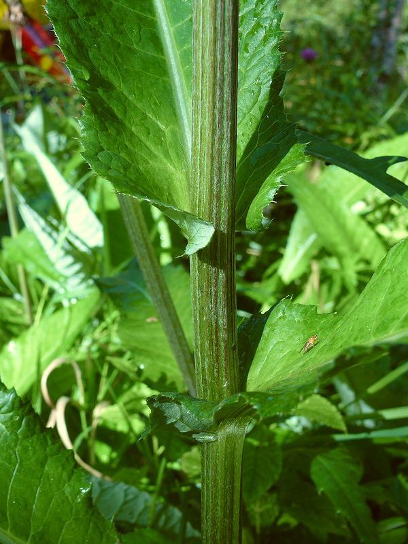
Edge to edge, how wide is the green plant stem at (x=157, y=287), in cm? 0.5 centimetres
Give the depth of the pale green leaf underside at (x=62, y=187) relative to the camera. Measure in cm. 36.8 centimetres
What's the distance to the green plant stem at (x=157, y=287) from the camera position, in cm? 25.3 centimetres
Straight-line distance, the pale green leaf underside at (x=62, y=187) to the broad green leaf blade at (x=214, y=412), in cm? 20.4 centimetres
